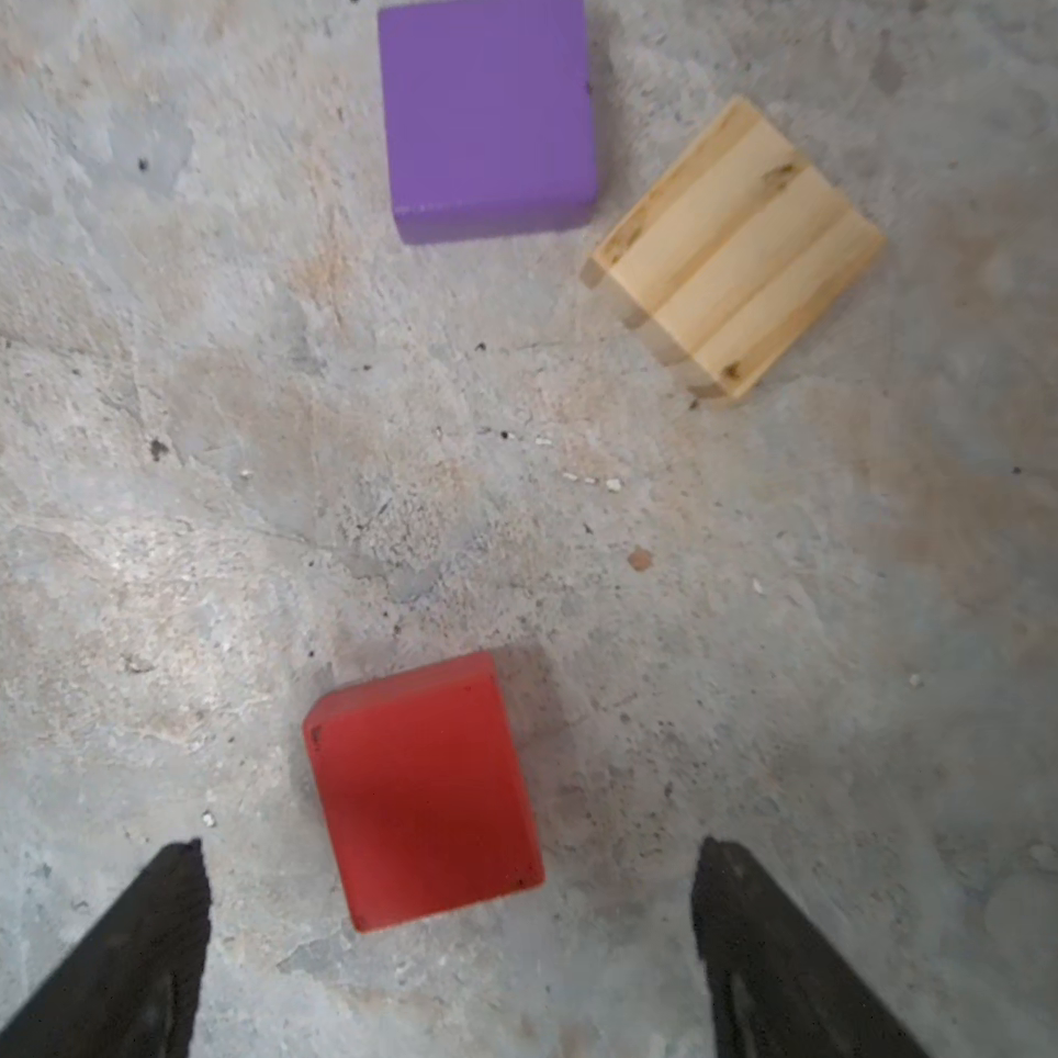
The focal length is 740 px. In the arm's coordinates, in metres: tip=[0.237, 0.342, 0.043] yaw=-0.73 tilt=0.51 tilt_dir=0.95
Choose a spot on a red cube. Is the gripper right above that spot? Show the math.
Red cube: pixel (421, 789)
Where the gripper would land: (441, 841)
Gap right in the picture ~ -0.002 m
Gap up in the picture ~ 0.007 m
Picture right, in the arm's axes = (cos(yaw), sin(yaw)) = (cos(-0.73), sin(-0.73)) = (0.745, -0.667)
Picture up, in the arm's axes = (-sin(yaw), cos(yaw)) = (0.667, 0.745)
Move = gap right * picture right + gap up * picture up = -0.002 * (0.745, -0.667) + 0.007 * (0.667, 0.745) = (0.003, 0.007) m
Target = tip + move = (0.237, 0.342) + (0.003, 0.007) = (0.240, 0.349) m
Length of the move = sqrt(0.003**2 + 0.007**2) = 0.008 m
Lined up (within 0.02 m)? 0.008 < 0.02, so yes
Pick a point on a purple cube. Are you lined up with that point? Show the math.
Purple cube: pixel (487, 111)
Where the gripper would land: (441, 841)
Gap right in the picture ~ 0.008 m
Gap up in the picture ~ 0.098 m
Picture right, in the arm's axes = (cos(yaw), sin(yaw)) = (cos(-0.73), sin(-0.73)) = (0.745, -0.667)
Picture up, in the arm's axes = (-sin(yaw), cos(yaw)) = (0.667, 0.745)
Move = gap right * picture right + gap up * picture up = 0.008 * (0.745, -0.667) + 0.098 * (0.667, 0.745) = (0.071, 0.068) m
Target = tip + move = (0.237, 0.342) + (0.071, 0.068) = (0.308, 0.410) m
Length of the move = sqrt(0.071**2 + 0.068**2) = 0.098 m
Lined up (within 0.02 m)? 0.098 >= 0.02, so no
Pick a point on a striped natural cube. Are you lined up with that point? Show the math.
Striped natural cube: pixel (738, 246)
Where the gripper would land: (441, 841)
Gap right in the picture ~ 0.043 m
Gap up in the picture ~ 0.079 m
Picture right, in the arm's axes = (cos(yaw), sin(yaw)) = (cos(-0.73), sin(-0.73)) = (0.745, -0.667)
Picture up, in the arm's axes = (-sin(yaw), cos(yaw)) = (0.667, 0.745)
Move = gap right * picture right + gap up * picture up = 0.043 * (0.745, -0.667) + 0.079 * (0.667, 0.745) = (0.085, 0.030) m
Target = tip + move = (0.237, 0.342) + (0.085, 0.030) = (0.322, 0.372) m
Length of the move = sqrt(0.085**2 + 0.030**2) = 0.090 m
Lined up (within 0.02 m)? 0.090 >= 0.02, so no
